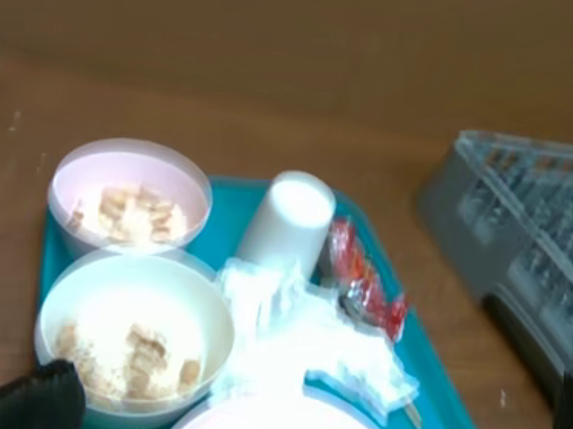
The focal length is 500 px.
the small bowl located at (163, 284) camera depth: 35 cm
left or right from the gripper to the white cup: Left
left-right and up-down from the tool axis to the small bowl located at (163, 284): Left: 11 cm / down: 13 cm
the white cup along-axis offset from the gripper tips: 27 cm
